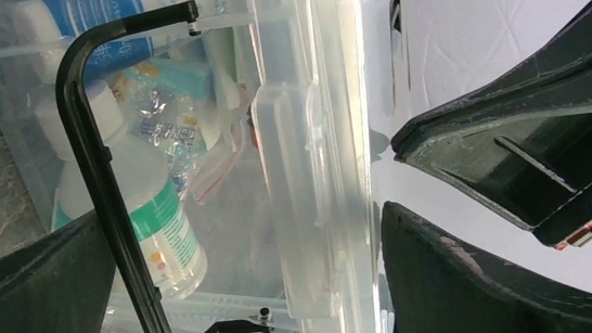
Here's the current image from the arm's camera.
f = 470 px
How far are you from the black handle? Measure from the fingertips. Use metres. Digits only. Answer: 0.053
